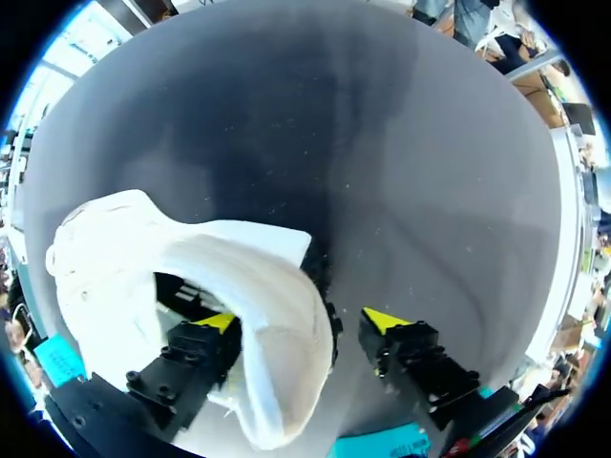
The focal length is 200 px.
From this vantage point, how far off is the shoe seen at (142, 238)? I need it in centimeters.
14.1 centimeters.
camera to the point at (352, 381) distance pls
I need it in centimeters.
17.1 centimeters.
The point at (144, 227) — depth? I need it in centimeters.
14.3 centimeters.
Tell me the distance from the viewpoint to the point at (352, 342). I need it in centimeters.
16.4 centimeters.
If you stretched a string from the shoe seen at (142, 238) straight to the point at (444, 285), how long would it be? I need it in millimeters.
291 millimeters.
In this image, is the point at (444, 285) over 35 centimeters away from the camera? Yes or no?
No.
